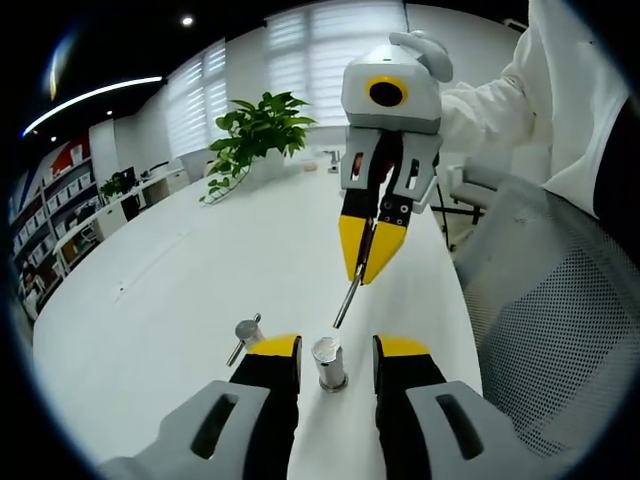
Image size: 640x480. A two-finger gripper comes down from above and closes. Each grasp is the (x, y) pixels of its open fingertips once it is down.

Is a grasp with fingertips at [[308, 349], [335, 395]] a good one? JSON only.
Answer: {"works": true}

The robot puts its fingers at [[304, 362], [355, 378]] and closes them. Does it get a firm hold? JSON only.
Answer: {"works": true}

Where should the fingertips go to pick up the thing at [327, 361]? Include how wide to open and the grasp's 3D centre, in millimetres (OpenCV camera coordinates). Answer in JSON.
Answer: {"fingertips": [[304, 370], [355, 362]], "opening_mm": 40, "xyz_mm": [-2, 94, 143]}

